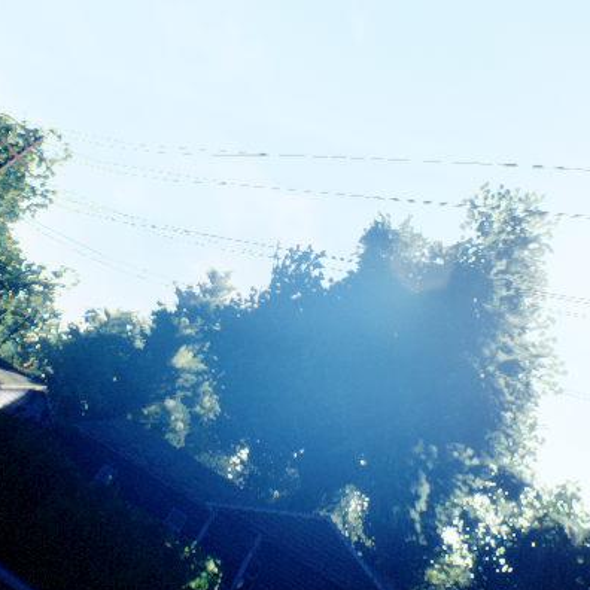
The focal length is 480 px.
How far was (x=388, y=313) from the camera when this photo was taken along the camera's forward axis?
2916cm

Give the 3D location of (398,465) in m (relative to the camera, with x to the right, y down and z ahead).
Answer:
(5.73, 9.16, 26.08)

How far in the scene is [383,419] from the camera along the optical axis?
27.4m

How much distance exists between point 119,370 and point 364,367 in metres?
26.3

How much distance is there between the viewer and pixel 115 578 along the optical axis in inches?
577

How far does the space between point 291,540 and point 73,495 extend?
37.7 ft

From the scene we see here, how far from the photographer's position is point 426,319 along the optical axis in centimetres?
2701

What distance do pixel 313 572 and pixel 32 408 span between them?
2506 cm

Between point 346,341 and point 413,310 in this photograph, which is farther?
point 346,341

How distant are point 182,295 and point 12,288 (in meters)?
23.1

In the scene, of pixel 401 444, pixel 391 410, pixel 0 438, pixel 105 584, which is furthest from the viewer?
pixel 401 444

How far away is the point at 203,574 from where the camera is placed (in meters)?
15.0

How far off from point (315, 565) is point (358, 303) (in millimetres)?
13948

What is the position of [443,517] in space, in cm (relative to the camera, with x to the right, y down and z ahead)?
(931, 1369, 2986)

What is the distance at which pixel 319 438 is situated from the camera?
3141 cm

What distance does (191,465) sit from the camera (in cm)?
3350

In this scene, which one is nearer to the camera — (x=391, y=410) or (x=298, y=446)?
(x=391, y=410)

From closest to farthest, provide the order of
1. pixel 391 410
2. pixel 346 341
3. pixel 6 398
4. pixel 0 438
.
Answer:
pixel 0 438 → pixel 391 410 → pixel 346 341 → pixel 6 398

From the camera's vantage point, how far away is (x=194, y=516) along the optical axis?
2896 centimetres

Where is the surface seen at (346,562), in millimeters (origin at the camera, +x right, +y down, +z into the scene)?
(2578, 12590, 23379)

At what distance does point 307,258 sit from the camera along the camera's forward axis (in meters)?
28.8

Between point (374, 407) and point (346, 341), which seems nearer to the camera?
point (374, 407)

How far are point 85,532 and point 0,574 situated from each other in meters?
2.20
